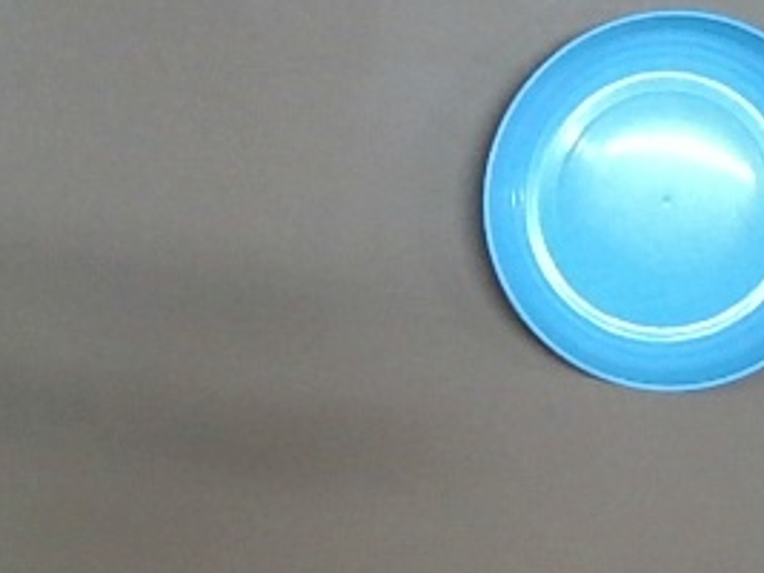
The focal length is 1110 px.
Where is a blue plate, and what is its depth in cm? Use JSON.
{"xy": [673, 170], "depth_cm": 59.0}
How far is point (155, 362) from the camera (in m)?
0.59
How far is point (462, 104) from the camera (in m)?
0.59
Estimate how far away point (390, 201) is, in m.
0.59
